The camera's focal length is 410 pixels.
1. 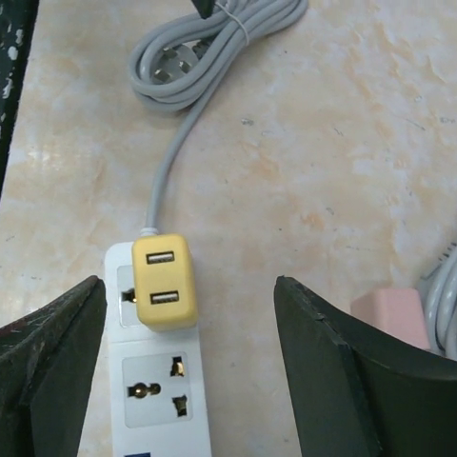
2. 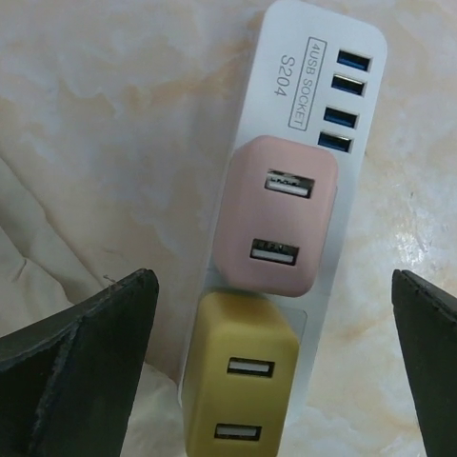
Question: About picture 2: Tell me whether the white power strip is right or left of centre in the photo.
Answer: Right.

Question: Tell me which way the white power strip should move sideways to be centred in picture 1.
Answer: Right.

